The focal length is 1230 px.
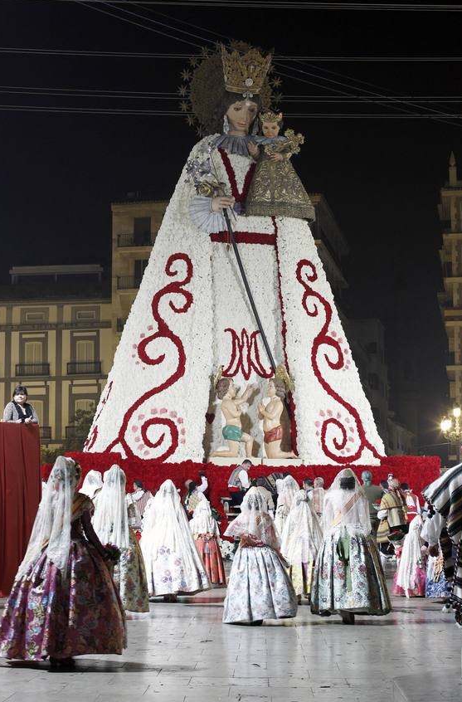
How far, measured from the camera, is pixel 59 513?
933 centimetres

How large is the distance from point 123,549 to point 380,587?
2759 mm

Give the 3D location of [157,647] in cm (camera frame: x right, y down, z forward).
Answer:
(-63, 254, 1053)

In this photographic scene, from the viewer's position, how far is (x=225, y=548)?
73.0 ft

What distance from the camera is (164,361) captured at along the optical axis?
1022 inches

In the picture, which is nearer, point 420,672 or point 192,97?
point 420,672

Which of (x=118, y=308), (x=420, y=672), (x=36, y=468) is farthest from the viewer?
(x=118, y=308)

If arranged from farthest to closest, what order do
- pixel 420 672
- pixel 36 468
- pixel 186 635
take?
1. pixel 36 468
2. pixel 186 635
3. pixel 420 672

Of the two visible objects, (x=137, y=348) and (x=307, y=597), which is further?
(x=137, y=348)

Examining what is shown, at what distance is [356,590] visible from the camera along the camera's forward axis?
1253 cm

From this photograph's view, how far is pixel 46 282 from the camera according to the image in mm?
56747

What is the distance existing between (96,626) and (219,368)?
17.4 m

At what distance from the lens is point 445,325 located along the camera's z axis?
5183 cm

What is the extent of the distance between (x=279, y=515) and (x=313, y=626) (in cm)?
639

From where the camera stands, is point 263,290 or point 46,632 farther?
point 263,290

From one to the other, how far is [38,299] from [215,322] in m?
29.1

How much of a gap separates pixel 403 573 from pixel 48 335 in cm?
4030

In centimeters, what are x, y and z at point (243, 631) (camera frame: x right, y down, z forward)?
(12, 271, 1190)

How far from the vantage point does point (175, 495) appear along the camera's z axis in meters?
15.5

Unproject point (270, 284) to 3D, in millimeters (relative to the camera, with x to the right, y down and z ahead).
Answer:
(880, -1476, 27105)

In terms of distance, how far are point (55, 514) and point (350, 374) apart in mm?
17993

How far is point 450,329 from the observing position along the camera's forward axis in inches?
2027

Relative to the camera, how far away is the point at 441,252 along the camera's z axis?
53127 millimetres
